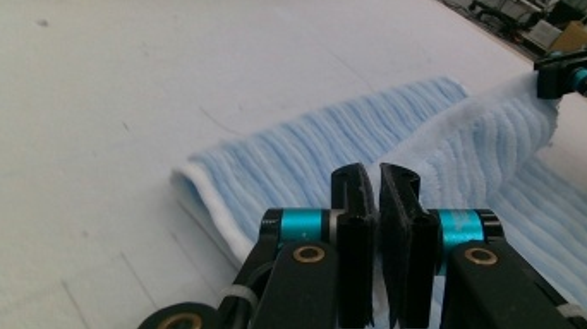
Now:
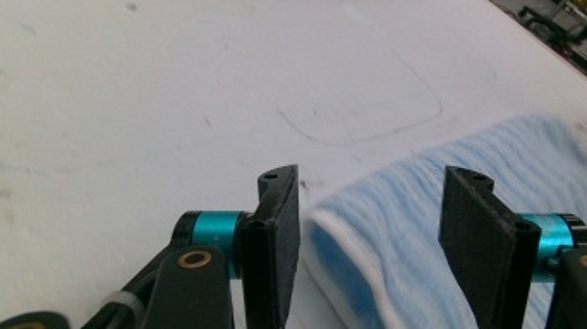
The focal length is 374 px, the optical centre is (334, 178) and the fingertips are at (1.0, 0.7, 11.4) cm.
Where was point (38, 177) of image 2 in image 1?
out of view
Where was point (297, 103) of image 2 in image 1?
[222, 101]
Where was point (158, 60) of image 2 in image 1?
[73, 72]
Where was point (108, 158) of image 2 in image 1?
[16, 169]
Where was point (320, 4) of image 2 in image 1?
[247, 8]
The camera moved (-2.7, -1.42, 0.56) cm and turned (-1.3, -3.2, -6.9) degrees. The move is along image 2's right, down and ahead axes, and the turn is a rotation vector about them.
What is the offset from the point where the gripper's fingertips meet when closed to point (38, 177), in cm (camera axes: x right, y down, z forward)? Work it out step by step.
Same point in image 1: out of view, so can't triangulate
Depth ~ 13.7 cm
Right of the camera ~ -11.0 cm
Down from the camera ~ 0.0 cm
From the fingertips = (right, down, depth) - fingertips = (-11.0, 0.0, 13.7) - (1.0, 0.7, 11.4) = (-12.0, -0.7, 2.3) cm
Would closing now pinch that exact spot? no
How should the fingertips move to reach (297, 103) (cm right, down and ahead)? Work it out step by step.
Same point in image 1: (222, 101)
Lens distortion: small
With the camera's turn undone = (222, 101) rotated by (1.3, 3.2, 6.9) degrees = (254, 82)
Parallax in x = 254 - 297 = -43 px
Pixels from centre = 254 - 334 = -80 px
Depth = (focal length * move right - pixels from centre * move ahead) / parallax = (374 * (-2.7) - (-80) * 0.56) / (-43) = (-1009.8 - (-44.8)) / (-43) = -965 / (-43) = 22.4 cm
Right of the camera = (x - centre x) * depth / focal length = (297 - 334) * 22.4 / 374 = -2.2 cm
Down from the camera = (y - centre y) * depth / focal length = (103 - 178) * 22.4 / 374 = -4.5 cm
From the fingertips = (right, down, depth) - fingertips = (-2.2, -4.5, 22.4) - (1.0, 0.7, 11.4) = (-3.2, -5.2, 11.0) cm
Would closing now pinch that exact spot? no
